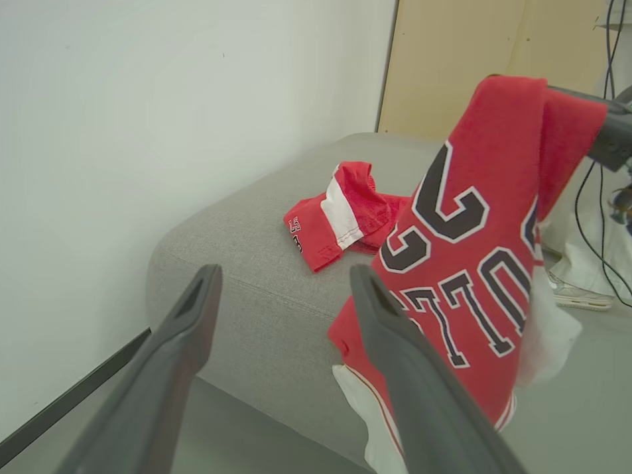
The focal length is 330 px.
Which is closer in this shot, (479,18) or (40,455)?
(40,455)

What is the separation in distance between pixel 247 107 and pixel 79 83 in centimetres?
40.9

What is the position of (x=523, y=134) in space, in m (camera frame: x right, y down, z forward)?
(0.107, -0.053, 0.168)

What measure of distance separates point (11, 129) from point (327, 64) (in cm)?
96.3

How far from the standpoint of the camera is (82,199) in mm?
475

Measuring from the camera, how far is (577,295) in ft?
2.94

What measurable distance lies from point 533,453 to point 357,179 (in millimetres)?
593

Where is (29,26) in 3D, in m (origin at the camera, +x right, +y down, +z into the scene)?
(-0.349, -0.257, 0.339)

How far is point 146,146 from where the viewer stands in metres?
0.55

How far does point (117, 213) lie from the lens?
541mm

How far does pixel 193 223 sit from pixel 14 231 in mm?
247

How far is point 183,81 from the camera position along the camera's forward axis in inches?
22.59

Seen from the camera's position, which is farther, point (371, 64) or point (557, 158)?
point (371, 64)

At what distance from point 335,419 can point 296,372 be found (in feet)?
0.25

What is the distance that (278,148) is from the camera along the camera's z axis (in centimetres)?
97.6

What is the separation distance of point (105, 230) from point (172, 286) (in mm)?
174

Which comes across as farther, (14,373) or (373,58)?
(373,58)

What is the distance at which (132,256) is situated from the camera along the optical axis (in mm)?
599

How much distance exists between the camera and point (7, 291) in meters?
0.41

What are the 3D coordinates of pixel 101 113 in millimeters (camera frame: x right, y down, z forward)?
(-329, -191, 459)

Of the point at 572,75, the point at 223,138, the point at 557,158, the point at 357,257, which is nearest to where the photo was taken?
the point at 557,158

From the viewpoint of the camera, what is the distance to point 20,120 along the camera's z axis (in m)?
0.37

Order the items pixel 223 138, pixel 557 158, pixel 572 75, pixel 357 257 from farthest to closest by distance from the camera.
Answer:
pixel 572 75 → pixel 223 138 → pixel 357 257 → pixel 557 158
